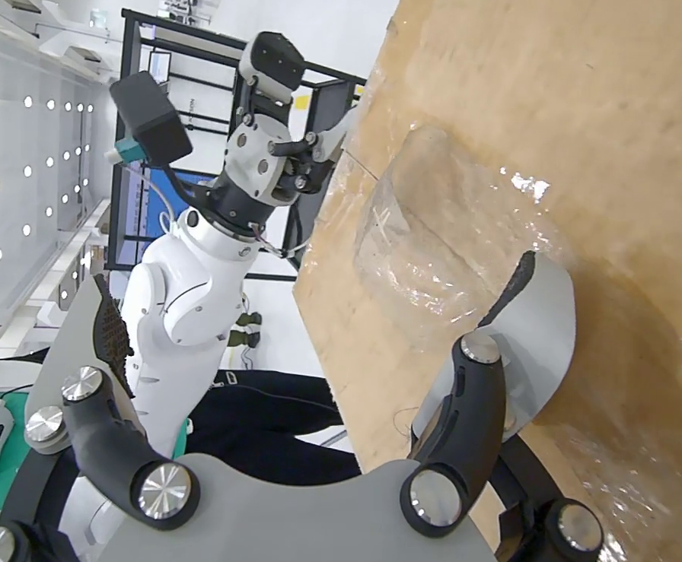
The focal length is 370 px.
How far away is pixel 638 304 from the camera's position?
94mm

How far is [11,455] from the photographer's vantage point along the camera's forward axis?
55.9cm

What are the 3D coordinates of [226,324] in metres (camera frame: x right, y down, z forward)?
(-0.114, 0.042, 0.351)

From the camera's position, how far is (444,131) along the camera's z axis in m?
0.150

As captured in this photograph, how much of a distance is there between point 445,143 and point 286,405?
34.56 inches

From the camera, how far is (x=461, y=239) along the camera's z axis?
0.475ft

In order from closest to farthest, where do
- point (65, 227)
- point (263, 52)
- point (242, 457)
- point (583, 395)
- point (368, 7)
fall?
1. point (583, 395)
2. point (263, 52)
3. point (242, 457)
4. point (368, 7)
5. point (65, 227)

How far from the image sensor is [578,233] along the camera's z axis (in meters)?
0.107

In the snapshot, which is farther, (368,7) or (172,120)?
(368,7)

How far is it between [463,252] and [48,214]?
6.809 metres

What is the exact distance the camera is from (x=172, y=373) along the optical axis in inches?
13.91

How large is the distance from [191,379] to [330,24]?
252.6 cm

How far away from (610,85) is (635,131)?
1.6 centimetres

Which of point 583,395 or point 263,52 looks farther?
point 263,52

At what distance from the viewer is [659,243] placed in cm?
8.9

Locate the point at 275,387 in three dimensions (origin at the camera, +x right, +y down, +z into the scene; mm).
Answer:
(-174, 268, 944)

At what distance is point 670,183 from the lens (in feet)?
0.283

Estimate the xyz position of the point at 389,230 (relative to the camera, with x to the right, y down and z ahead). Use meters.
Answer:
(0.021, -0.024, 0.176)

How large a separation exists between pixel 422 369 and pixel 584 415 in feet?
0.217

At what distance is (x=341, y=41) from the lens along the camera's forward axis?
206.0 centimetres

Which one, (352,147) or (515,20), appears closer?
(515,20)

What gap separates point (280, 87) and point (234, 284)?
17.7 centimetres

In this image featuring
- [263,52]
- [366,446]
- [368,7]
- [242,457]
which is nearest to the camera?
[366,446]
